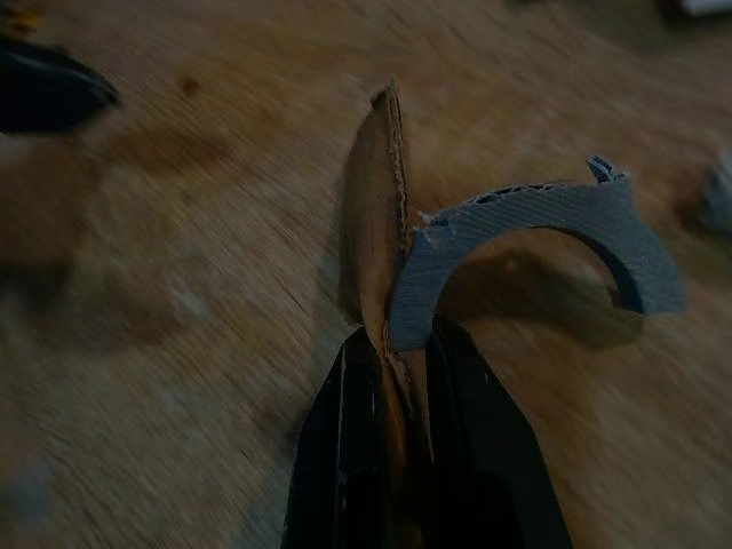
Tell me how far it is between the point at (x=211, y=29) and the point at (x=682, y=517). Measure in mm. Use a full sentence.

The point at (x=682, y=517) lies at a distance from the point at (x=211, y=29) of about 231mm.

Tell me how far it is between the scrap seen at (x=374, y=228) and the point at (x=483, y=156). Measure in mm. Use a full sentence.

The point at (x=483, y=156) lies at a distance from the scrap seen at (x=374, y=228) of about 52mm.

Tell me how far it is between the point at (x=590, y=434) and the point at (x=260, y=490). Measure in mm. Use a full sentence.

The point at (x=260, y=490) lies at a distance from the point at (x=590, y=434) of about 74mm.

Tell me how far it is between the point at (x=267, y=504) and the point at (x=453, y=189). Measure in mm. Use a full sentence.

The point at (x=453, y=189) lies at a distance from the point at (x=267, y=504) of about 93mm.

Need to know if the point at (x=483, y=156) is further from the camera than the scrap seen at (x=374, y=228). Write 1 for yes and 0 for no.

1

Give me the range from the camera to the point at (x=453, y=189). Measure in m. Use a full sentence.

The point at (x=453, y=189) lies at roughly 0.133m from the camera.

